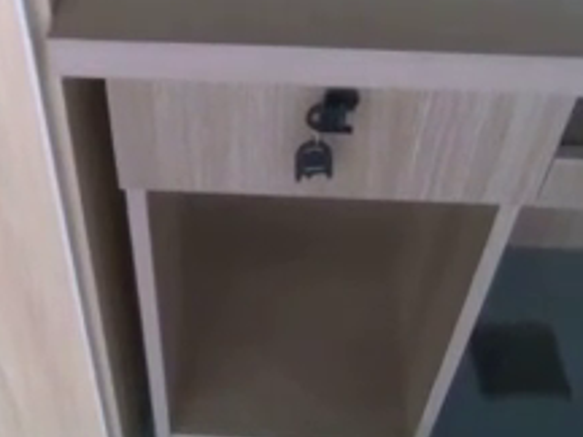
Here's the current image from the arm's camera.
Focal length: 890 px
### At what distance from the camera does the spot at pixel 125,138 appear?
A) 58 cm
B) 228 cm
C) 115 cm
A

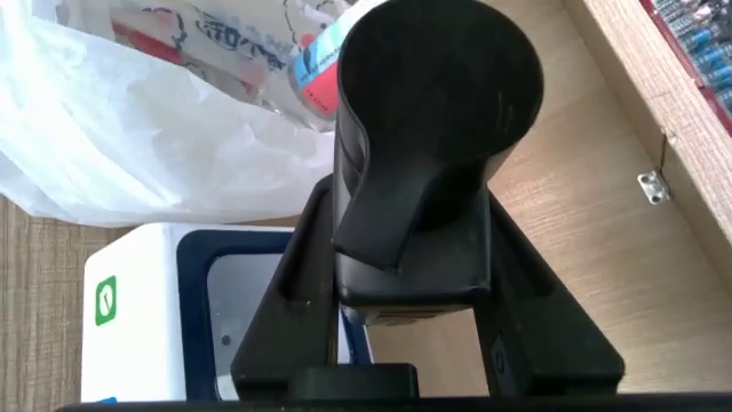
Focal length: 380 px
### At what distance from the camera does the bag near 150,126 appear?
A) 7 cm
B) 31 cm
C) 14 cm
D) 69 cm
C

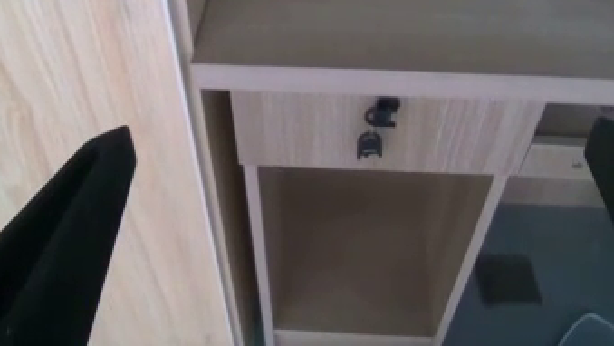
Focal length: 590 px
### At what distance from the camera does the spot at pixel 321,87 appear?
A) 52 cm
B) 109 cm
A

